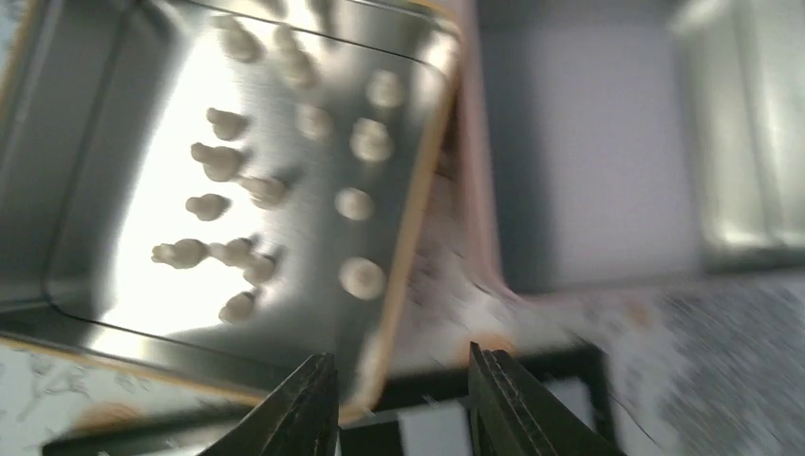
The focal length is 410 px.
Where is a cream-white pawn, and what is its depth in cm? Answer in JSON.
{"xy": [182, 254], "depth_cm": 20.2}
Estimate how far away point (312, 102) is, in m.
0.224
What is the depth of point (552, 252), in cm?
22.9
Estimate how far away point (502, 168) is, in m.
0.232
